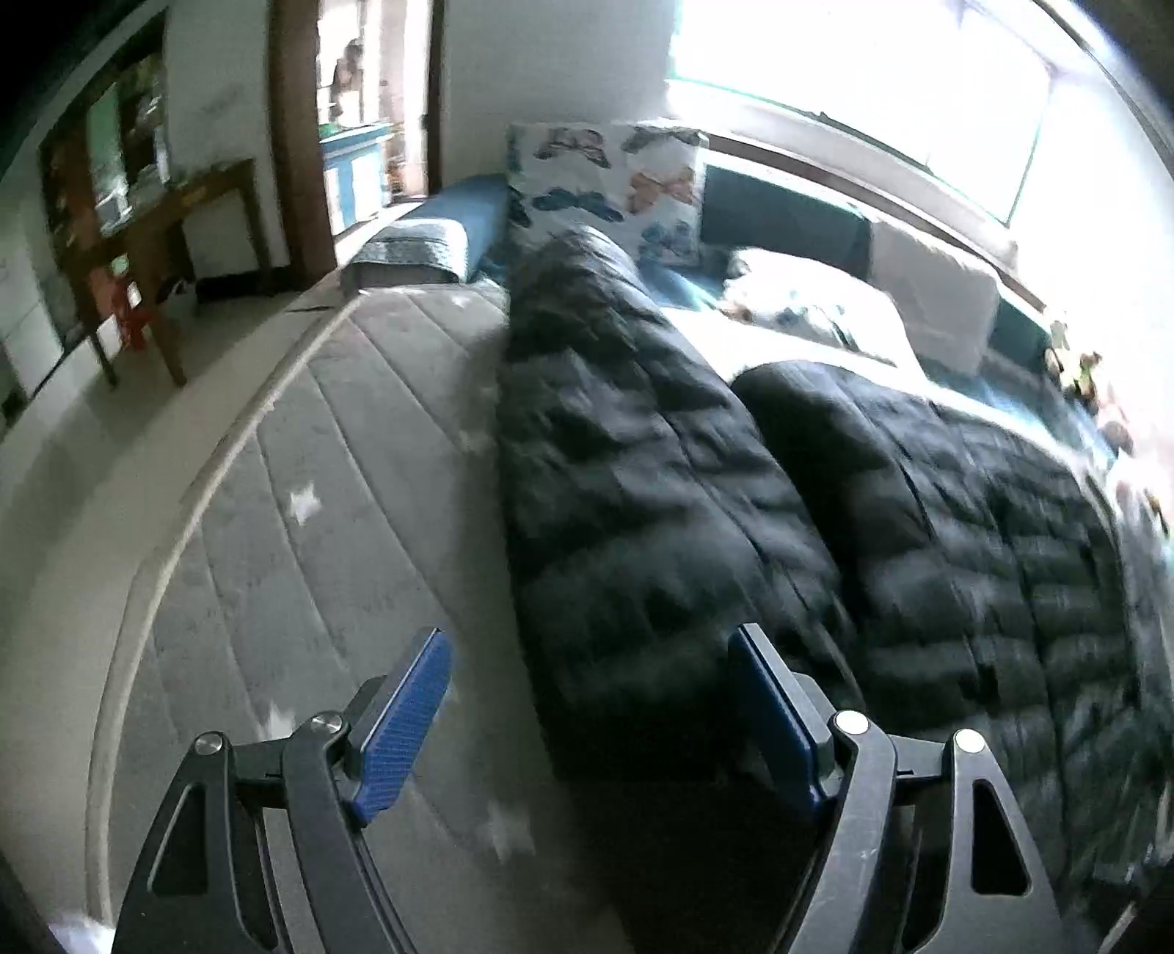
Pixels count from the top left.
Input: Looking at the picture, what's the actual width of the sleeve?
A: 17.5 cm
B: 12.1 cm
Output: B: 12.1 cm
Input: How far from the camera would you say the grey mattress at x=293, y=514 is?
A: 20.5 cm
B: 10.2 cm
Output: A: 20.5 cm
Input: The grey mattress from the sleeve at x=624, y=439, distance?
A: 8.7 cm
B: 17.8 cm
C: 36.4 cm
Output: B: 17.8 cm
